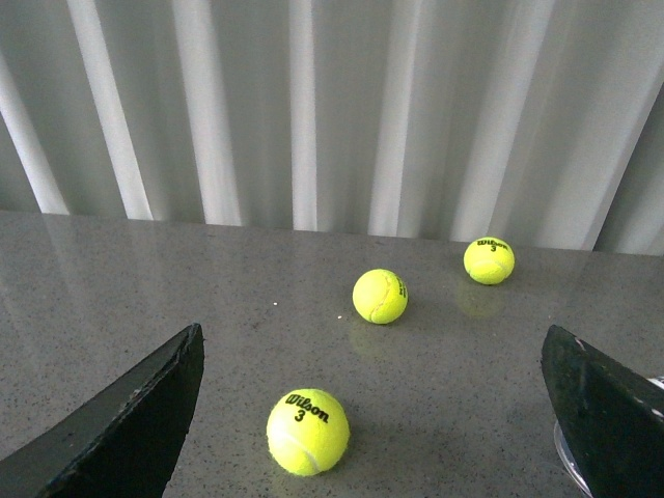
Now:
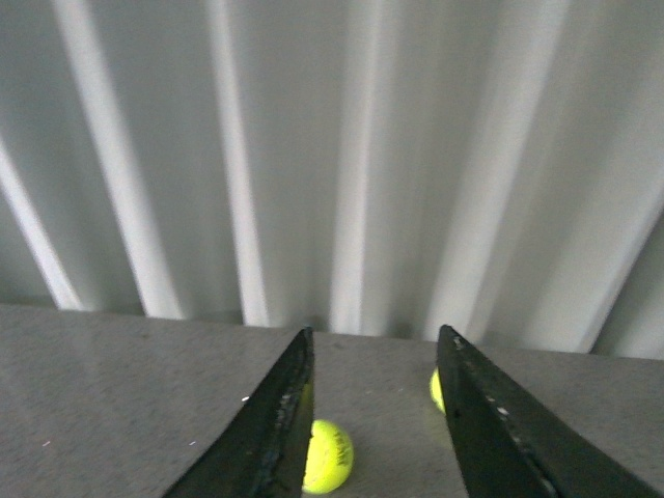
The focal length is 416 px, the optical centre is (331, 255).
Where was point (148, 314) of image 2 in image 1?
[210, 222]
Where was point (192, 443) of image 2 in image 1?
[270, 298]
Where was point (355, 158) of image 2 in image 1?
[401, 63]
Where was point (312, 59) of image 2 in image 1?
out of view
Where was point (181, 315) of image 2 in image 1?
[240, 223]
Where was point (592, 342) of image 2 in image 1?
[596, 238]
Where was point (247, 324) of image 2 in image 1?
[297, 228]
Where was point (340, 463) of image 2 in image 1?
[401, 293]
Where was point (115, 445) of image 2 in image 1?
[207, 300]
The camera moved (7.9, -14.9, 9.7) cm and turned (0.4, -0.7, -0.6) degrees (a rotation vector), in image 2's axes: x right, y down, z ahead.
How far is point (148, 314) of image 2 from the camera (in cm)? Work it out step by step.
Match in image 1: (210, 222)
Lens distortion: small
Corrected for the turn = (210, 222) rotated by (-0.4, 0.7, 0.6) degrees = (216, 224)
Parallax in y = 224 - 314 = -90 px
Pixels from centre = 224 - 255 = -31 px
Depth = (focal length · move down - pixels from centre · move ahead) / parallax = (416 · (-14.9) - (-31) · 9.7) / (-90) = (-6198.4 - (-300.7)) / (-90) = -5897.7 / (-90) = 65.5 cm
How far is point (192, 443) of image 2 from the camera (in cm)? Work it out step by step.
Match in image 1: (270, 298)
Lens distortion: small
Corrected for the turn = (270, 298) rotated by (-0.4, 0.7, 0.6) degrees = (275, 300)
Parallax in y = 300 - 443 = -143 px
Pixels from centre = 300 - 255 = 45 px
Depth = (focal length · move down - pixels from centre · move ahead) / parallax = (416 · (-14.9) - 45 · 9.7) / (-143) = (-6198.4 - 436.5) / (-143) = -6634.9 / (-143) = 46.4 cm
